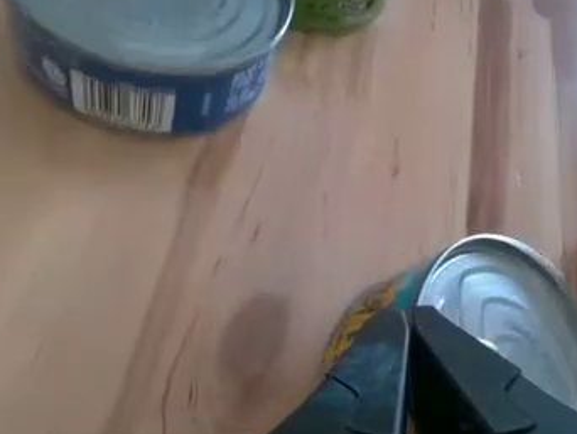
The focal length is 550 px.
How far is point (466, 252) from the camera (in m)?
0.164
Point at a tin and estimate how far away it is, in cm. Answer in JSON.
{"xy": [491, 284], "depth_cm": 16.7}
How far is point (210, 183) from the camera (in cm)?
17.4
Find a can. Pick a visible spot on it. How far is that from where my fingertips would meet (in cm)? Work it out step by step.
Where the fingertips would meet: at (415, 329), depth ≈ 10.9 cm
Can: at (150, 12), depth ≈ 15.8 cm
Ahead = object depth − fingertip depth = 15.8 − 10.9 = 4.9 cm
Right of the fingertips ≈ -7.2 cm
Down from the fingertips ≈ -8.3 cm
Total distance = √(ahead² + right² + down²) = √(4.9² + (-7.2)² + (-8.3)²) = 12.0 cm
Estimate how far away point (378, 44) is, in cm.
23.6
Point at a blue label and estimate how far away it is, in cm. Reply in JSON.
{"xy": [161, 105], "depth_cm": 16.1}
